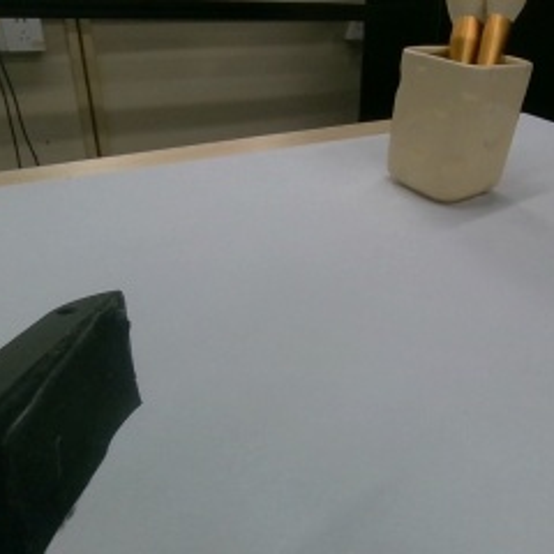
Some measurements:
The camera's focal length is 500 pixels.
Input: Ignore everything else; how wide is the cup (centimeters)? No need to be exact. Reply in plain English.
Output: Edge to edge, the cup spans 10 centimetres.
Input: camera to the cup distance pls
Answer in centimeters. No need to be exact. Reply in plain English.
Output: In this image, the depth of the cup is roughly 37 centimetres.
